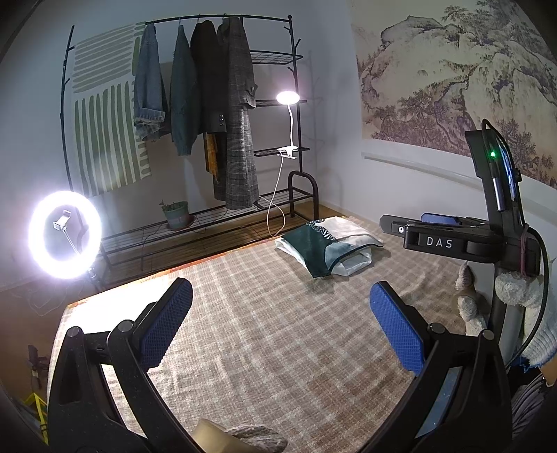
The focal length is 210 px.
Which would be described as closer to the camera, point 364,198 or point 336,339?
point 336,339

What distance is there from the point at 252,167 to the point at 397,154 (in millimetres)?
794

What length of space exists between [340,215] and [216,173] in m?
0.994

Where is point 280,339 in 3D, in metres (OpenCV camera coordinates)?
(0.003, 0.223, 0.360)

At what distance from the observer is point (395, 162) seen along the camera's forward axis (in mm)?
1043

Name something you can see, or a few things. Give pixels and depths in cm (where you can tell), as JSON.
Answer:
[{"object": "black clothes rack", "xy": [296, 103]}, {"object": "folded garment", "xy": [327, 246], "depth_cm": 55.6}, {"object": "potted plant", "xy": [176, 214], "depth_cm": 101.2}, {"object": "ring light", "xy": [64, 233]}]

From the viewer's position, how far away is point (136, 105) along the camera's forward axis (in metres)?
0.612

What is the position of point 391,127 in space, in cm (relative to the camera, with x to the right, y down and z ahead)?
(62.3, -51.7, 97.7)

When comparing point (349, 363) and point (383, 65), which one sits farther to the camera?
point (383, 65)

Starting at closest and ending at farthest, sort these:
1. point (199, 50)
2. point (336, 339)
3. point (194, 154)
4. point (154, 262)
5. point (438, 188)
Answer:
1. point (336, 339)
2. point (199, 50)
3. point (438, 188)
4. point (154, 262)
5. point (194, 154)

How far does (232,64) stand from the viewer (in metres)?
0.733

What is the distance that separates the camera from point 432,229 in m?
0.125

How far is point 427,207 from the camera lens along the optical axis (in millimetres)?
936

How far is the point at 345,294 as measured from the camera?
17.97 inches

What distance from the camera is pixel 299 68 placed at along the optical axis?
54.45 inches

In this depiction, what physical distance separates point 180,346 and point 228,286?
200 millimetres

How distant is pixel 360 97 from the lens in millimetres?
1094

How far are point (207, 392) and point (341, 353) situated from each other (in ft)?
0.796
